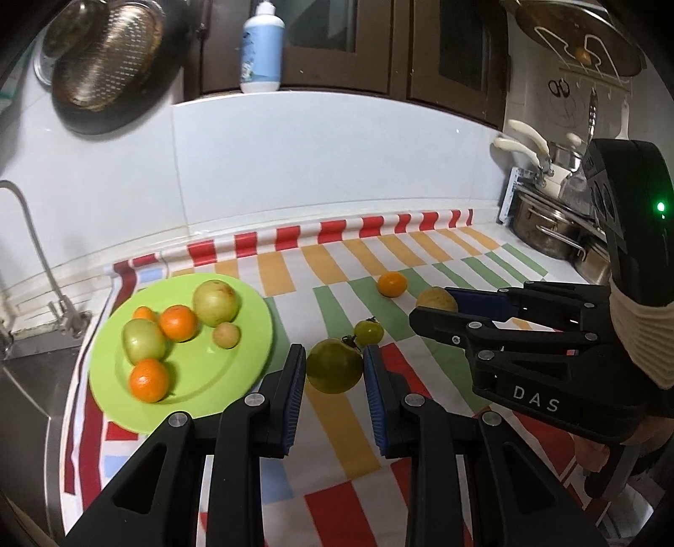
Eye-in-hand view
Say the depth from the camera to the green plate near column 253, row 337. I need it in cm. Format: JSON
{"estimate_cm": 24.1}
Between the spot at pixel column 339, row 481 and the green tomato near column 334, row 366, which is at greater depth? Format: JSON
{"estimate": "spot at pixel column 339, row 481"}
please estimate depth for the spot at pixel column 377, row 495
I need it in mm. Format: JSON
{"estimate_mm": 139}
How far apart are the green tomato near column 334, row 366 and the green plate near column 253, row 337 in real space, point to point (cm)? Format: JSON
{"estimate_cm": 14.8}
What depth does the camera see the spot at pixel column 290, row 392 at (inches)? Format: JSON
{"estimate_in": 3.3}
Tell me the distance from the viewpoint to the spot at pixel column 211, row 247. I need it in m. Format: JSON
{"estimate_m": 0.353}
